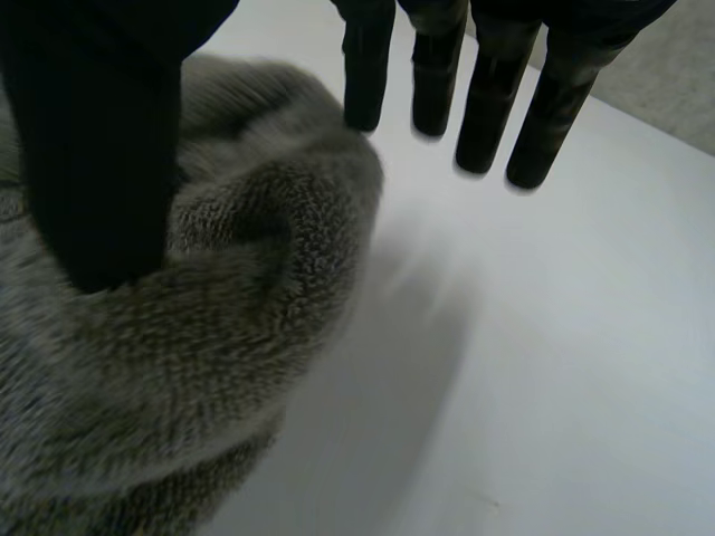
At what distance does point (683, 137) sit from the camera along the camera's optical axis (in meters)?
0.620

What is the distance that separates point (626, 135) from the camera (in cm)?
54.8

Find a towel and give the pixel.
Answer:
[191,335]

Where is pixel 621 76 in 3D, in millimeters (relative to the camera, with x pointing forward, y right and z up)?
(614, 377, 265)

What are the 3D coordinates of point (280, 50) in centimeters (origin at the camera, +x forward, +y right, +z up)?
(42.8, -7.1, 20.9)

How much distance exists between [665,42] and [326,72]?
0.473 m

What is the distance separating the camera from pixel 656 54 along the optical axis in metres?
0.583

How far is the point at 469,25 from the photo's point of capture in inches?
25.60

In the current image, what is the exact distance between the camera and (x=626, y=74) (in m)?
0.609

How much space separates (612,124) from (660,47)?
125 mm

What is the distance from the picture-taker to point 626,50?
59.6 cm

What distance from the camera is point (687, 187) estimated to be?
18.72 inches

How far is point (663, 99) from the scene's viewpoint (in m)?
0.608
